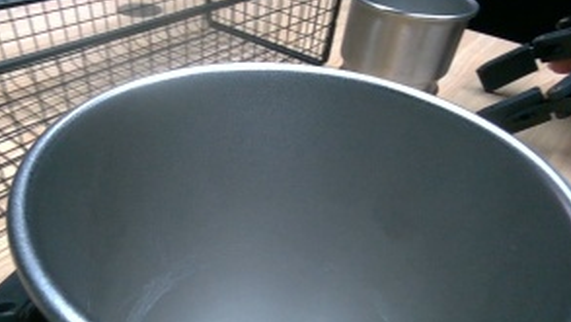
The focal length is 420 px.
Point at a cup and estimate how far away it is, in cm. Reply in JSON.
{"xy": [408, 24], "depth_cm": 23.7}
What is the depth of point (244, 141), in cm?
9.3
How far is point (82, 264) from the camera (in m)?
0.070
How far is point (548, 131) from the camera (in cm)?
32.0
